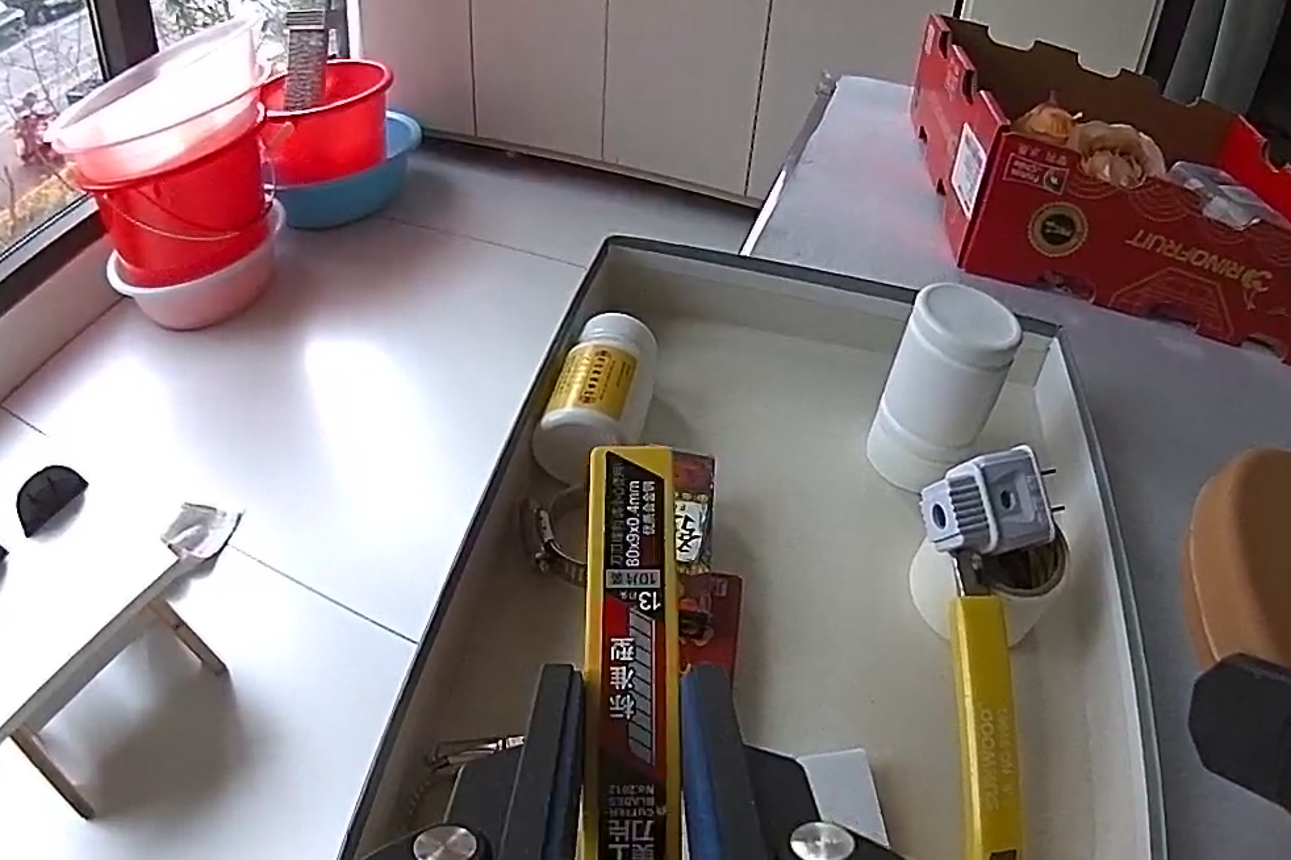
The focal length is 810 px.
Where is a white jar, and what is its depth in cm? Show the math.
Location: (598, 400)
Endpoints: (555, 383), (644, 419)
Size in the image = sqrt((644 - 555)**2 + (419 - 383)**2) = 96 px
Actual size ~ 3.2 cm
Depth = focal length * actual size / size in the image = 810 * 3.2 / 96 = 27.0 cm
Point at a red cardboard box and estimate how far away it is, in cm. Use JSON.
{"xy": [1030, 216], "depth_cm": 37.0}
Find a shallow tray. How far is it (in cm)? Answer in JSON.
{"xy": [774, 358], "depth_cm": 33.4}
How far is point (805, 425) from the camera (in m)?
0.307
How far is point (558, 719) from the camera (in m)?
0.100
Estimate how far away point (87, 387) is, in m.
1.095
